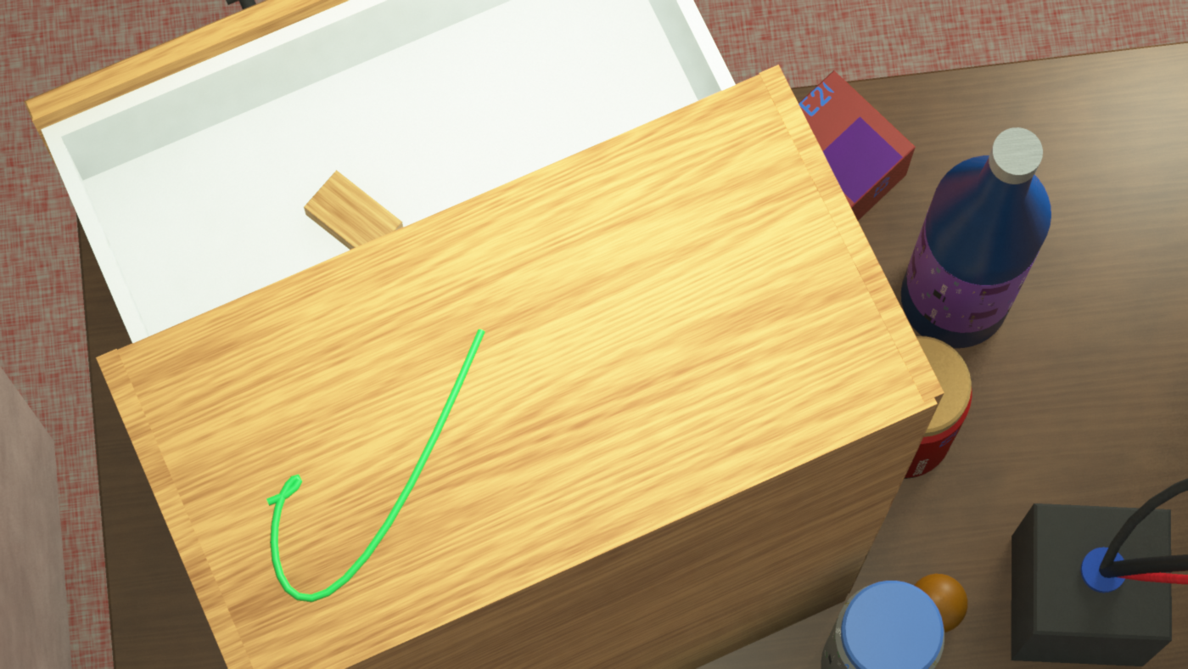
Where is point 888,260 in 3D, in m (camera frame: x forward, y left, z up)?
(2.045, -0.205, 0.052)

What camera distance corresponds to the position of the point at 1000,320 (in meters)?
1.998

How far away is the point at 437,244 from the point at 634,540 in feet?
0.599

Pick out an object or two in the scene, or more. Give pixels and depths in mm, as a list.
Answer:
- block [350, 212]: 1586 mm
- jar [886, 630]: 1831 mm

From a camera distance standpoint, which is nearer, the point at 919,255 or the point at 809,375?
the point at 809,375

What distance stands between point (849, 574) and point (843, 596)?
0.082m

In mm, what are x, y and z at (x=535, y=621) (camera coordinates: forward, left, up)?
(1541, 31, -151)

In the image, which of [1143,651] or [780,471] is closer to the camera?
[780,471]

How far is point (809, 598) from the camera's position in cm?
189.7

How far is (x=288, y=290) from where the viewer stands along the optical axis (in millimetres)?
1483

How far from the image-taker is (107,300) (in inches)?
80.07

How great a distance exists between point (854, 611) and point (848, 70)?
1.151m

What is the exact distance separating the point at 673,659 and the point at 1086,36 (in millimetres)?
1226

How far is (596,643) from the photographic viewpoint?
1.690 metres

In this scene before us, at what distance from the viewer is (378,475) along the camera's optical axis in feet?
4.781

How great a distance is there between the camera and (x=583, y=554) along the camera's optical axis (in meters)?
1.447

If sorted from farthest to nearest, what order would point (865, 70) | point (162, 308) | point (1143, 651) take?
1. point (865, 70)
2. point (1143, 651)
3. point (162, 308)

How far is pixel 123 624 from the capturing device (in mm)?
1972
